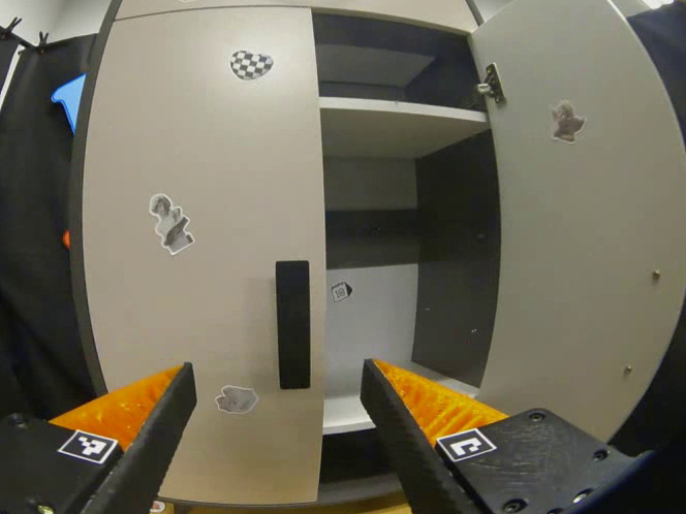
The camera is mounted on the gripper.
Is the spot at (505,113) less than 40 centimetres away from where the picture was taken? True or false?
true
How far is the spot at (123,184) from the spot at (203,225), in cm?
Somewhere around 8.5 centimetres.
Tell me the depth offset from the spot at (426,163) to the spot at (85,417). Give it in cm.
-45.4 centimetres.
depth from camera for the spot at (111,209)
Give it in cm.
It's about 23.1 centimetres away.
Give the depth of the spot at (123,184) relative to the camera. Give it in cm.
It's roughly 23.2 centimetres from the lens.
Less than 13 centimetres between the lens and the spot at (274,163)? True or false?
false
